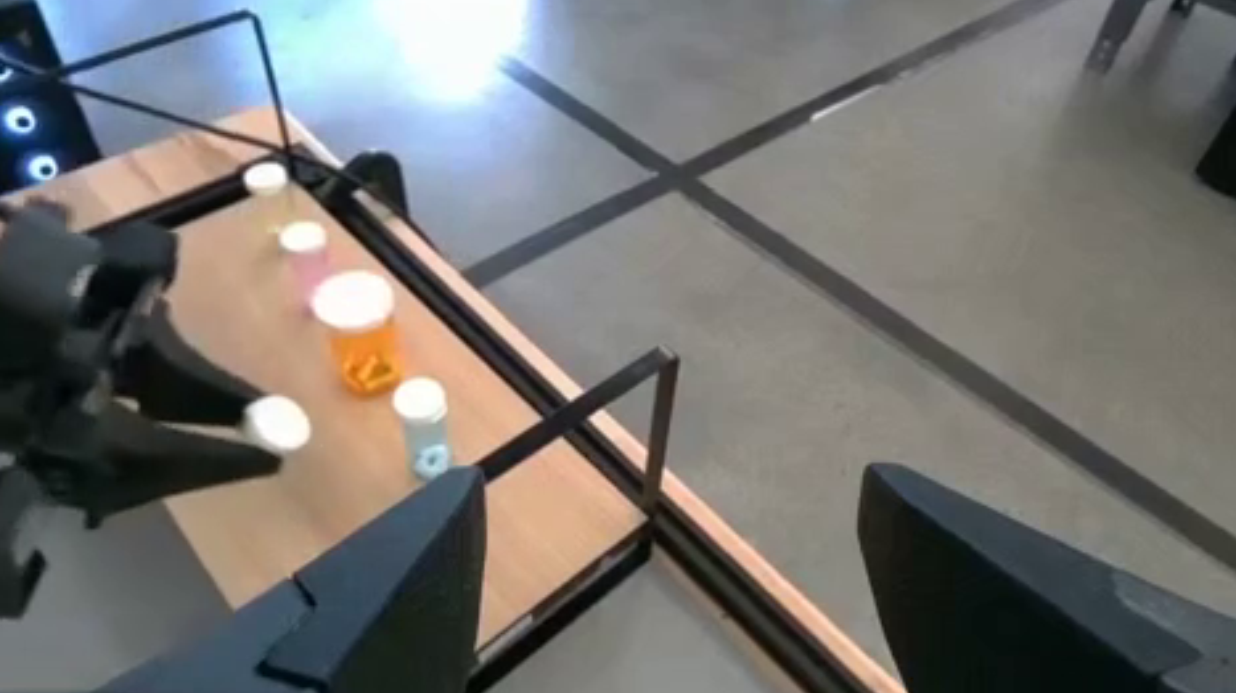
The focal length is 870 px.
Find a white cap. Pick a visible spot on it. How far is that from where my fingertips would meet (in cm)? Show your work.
Where the fingertips would meet: pixel (697, 520), depth ≈ 10.9 cm
White cap: pixel (355, 294), depth ≈ 49.9 cm
Ahead = object depth − fingertip depth = 49.9 − 10.9 = 39.0 cm
Right of the fingertips ≈ -15.9 cm
Down from the fingertips ≈ -6.4 cm
Total distance = √(ahead² + right² + down²) = √(39.0² + (-15.9)² + (-6.4)²) = 42.6 cm
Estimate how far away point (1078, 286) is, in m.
1.943
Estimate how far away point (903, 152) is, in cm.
228.9
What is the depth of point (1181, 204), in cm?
215.9
